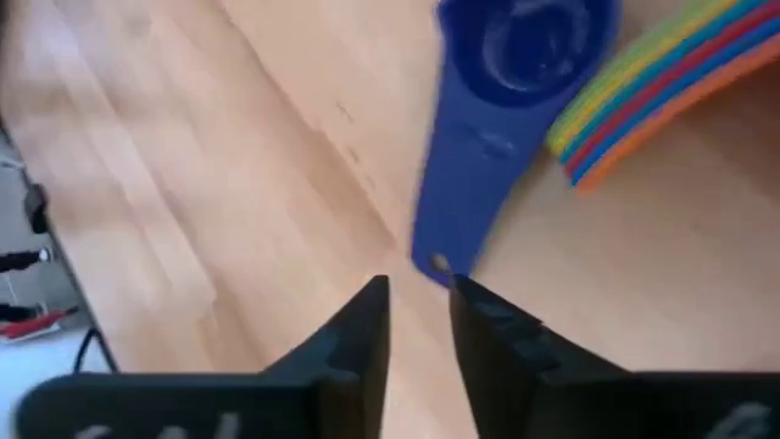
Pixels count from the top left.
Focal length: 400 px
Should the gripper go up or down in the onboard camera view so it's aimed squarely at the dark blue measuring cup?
Up.
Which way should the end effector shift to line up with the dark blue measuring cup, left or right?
Right.
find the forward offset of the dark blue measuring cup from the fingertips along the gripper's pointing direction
5.3 cm.
